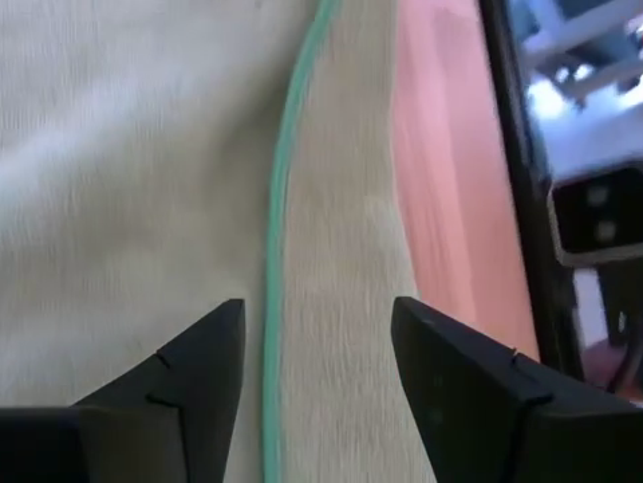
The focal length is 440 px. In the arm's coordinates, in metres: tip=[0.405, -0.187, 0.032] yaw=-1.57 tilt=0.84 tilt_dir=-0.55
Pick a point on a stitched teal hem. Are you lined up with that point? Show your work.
Stitched teal hem: pixel (286, 154)
Going straight down, the gripper lands at: (253, 337)
Gap right in the image ~ 0.010 m
Gap up in the image ~ 0.068 m
Image right, in the arm's axes = (cos(yaw), sin(yaw)) = (cos(-1.57), sin(-1.57)) = (0.001, -1.000)
Image up, in the arm's axes = (-sin(yaw), cos(yaw)) = (1.000, 0.001)
Move = gap right * image right + gap up * image up = 0.010 * (0.001, -1.000) + 0.068 * (1.000, 0.001) = (0.068, -0.010) m
New position = tip + move = (0.405, -0.187) + (0.068, -0.010) = (0.473, -0.197) m
Distance to move = sqrt(0.068**2 + (-0.010)**2) = 0.069 m
Lined up (within 0.02 m)? 0.069 >= 0.02, so no
